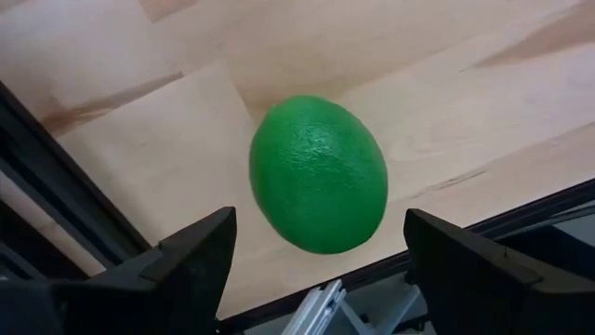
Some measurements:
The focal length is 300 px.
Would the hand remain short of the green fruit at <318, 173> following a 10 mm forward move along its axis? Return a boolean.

True

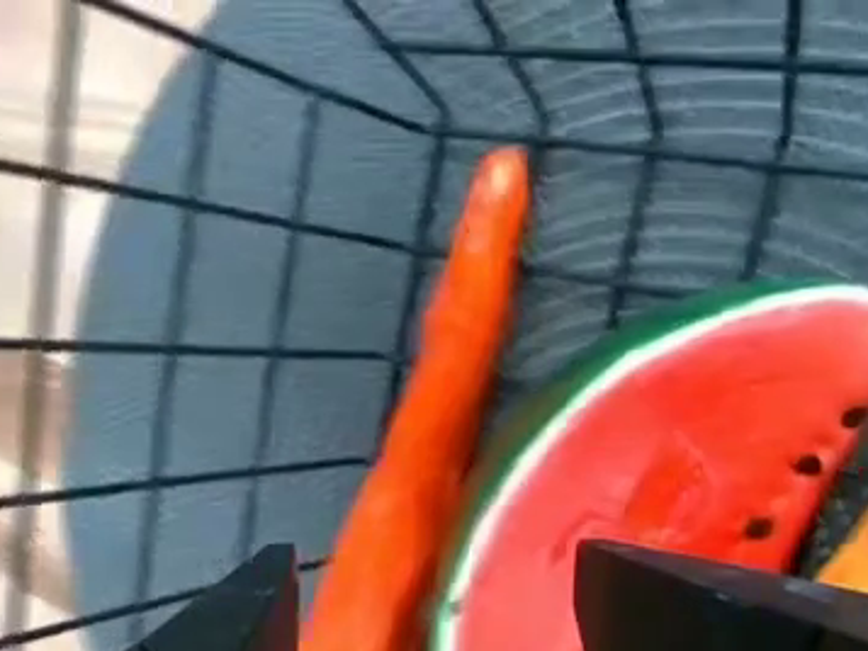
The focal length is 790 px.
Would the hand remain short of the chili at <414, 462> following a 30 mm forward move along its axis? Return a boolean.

True

